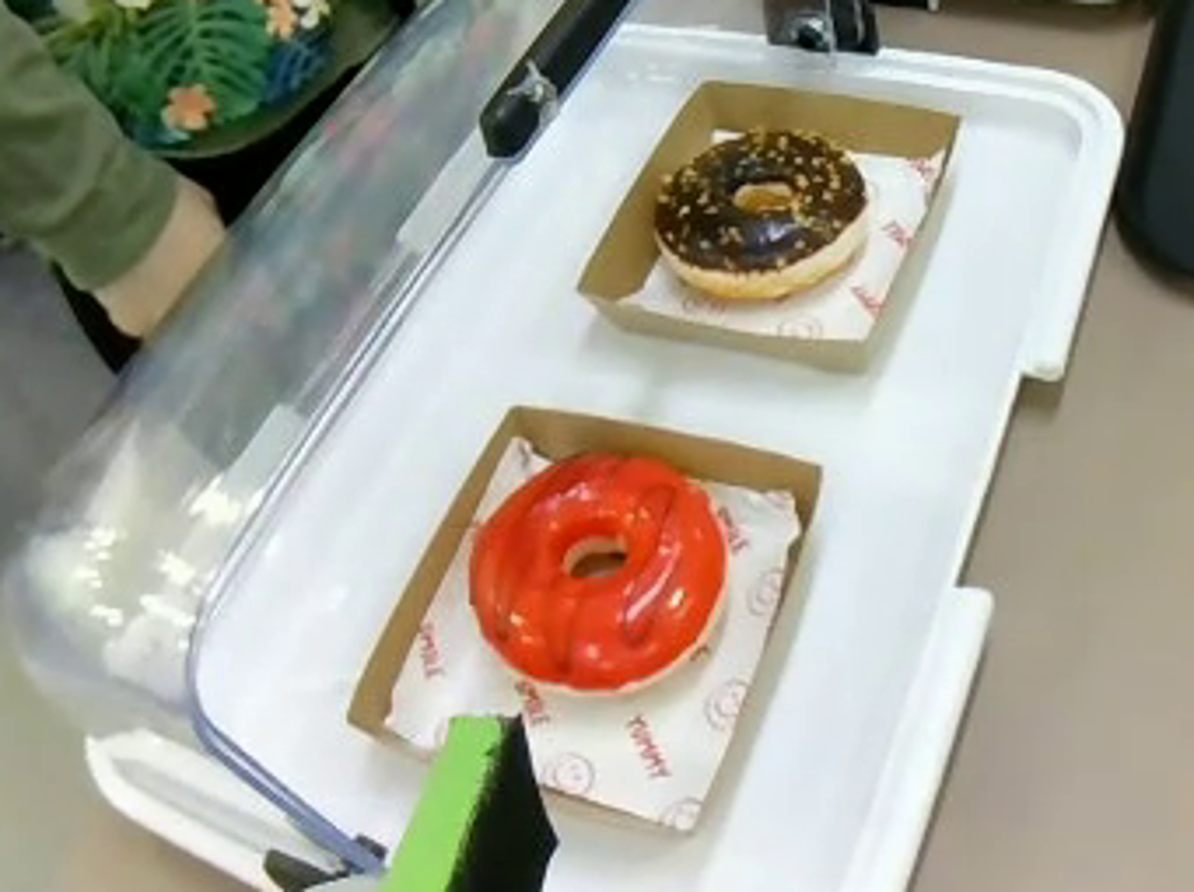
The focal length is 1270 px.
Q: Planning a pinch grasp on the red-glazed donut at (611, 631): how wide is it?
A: 8.9 centimetres
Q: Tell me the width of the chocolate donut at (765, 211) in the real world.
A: 9.2 centimetres
